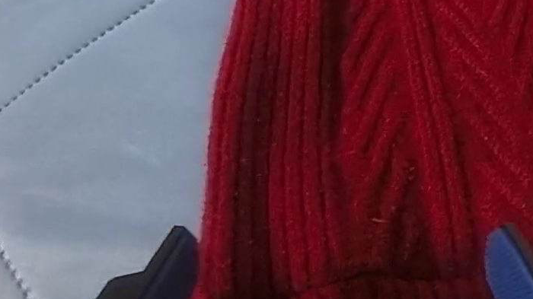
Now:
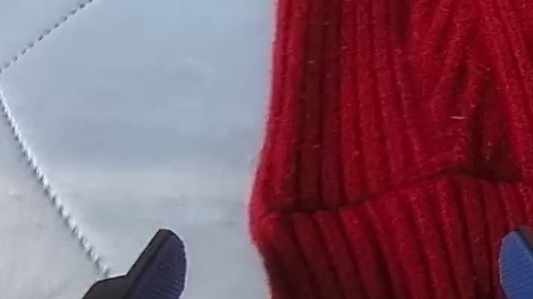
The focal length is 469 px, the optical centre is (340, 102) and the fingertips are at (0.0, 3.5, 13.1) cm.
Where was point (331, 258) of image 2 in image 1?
out of view
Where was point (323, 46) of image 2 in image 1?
[255, 144]
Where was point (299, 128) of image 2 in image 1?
[233, 224]
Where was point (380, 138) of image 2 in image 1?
[303, 238]
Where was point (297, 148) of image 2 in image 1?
[232, 243]
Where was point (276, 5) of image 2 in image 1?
[212, 97]
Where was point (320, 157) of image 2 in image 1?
[253, 252]
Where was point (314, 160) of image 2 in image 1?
[247, 255]
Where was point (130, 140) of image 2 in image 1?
[80, 223]
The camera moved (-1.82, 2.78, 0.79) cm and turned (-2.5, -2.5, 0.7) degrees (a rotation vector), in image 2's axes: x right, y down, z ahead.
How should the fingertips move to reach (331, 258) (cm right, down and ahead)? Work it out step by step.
In image 1: out of view, so can't triangulate
Depth ≈ 12.2 cm
Right of the camera = (x - centre x) * depth / focal length = (331 - 340) * 12.2 / 469 = -0.2 cm
Down from the camera = (y - centre y) * depth / focal length = (258 - 102) * 12.2 / 469 = 4.1 cm
From the fingertips = (right, down, depth) - fingertips = (-0.2, 4.1, 12.2) - (0.0, 3.5, 13.1) = (-0.2, 0.6, -0.9) cm
Between the fingers? yes
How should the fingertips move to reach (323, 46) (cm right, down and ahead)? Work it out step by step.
In image 1: (255, 144)
Lens distortion: small
Corrected for the turn = (255, 144) rotated by (2.5, 2.5, -0.7) degrees = (277, 124)
Parallax in y = 124 - 46 = 78 px
Pixels from centre = 124 - 102 = 22 px
Depth = (focal length * move down - pixels from centre * move ahead) / parallax = (469 * 2.78 - 22 * 0.79) / 78 = (1303.82 - 17.38) / 78 = 1286.44 / 78 = 16.5 cm
Right of the camera = (x - centre x) * depth / focal length = (323 - 340) * 16.5 / 469 = -0.6 cm
Down from the camera = (y - centre y) * depth / focal length = (46 - 102) * 16.5 / 469 = -2.0 cm
From the fingertips = (right, down, depth) - fingertips = (-0.6, -2.0, 16.5) - (0.0, 3.5, 13.1) = (-0.6, -5.5, 3.4) cm
Between the fingers? no
